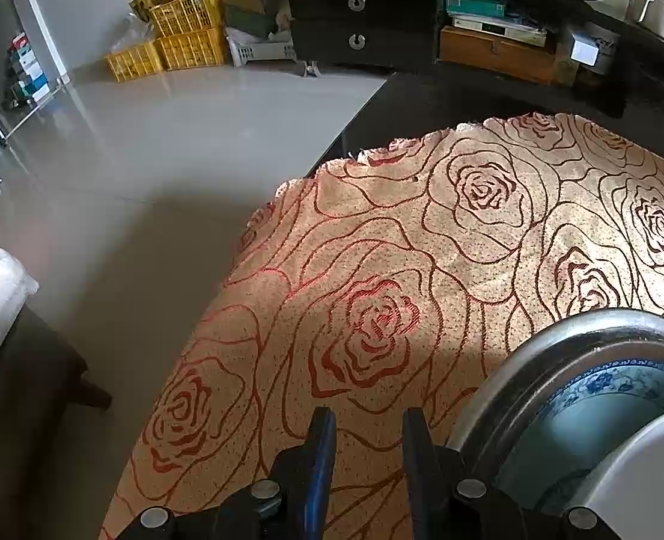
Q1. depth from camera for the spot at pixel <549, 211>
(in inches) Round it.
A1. 10 in

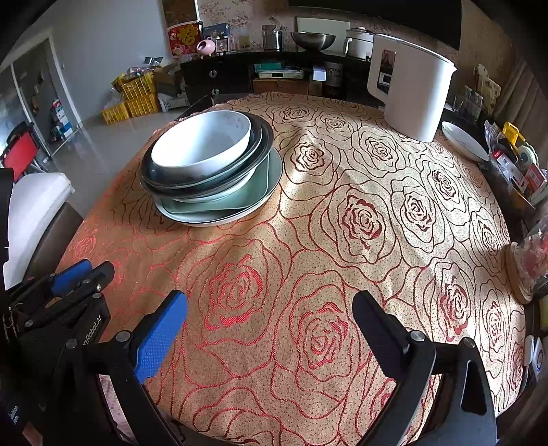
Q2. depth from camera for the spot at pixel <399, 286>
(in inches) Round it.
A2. 7 in

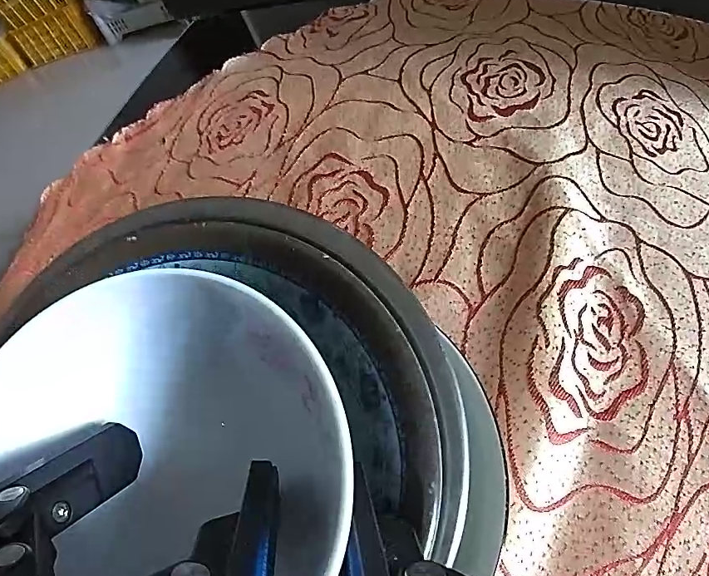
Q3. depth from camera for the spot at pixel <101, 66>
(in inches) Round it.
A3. 56 in

